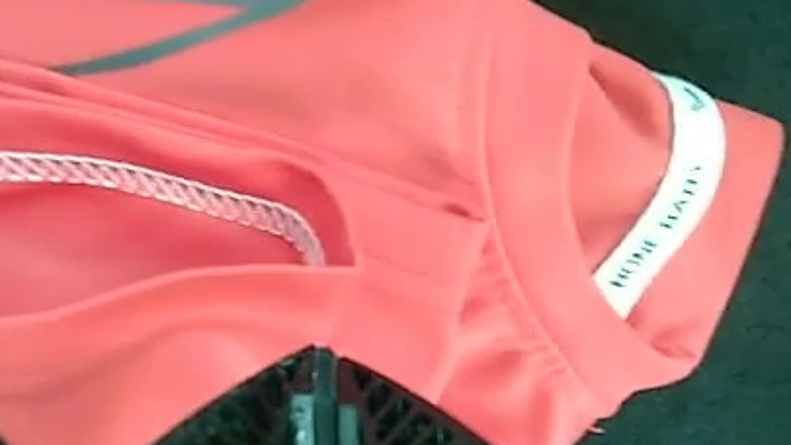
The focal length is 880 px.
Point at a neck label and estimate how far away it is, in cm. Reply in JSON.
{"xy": [665, 215], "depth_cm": 15.3}
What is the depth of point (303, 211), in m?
0.149
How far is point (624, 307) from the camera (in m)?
0.159
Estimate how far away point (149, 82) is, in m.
0.147
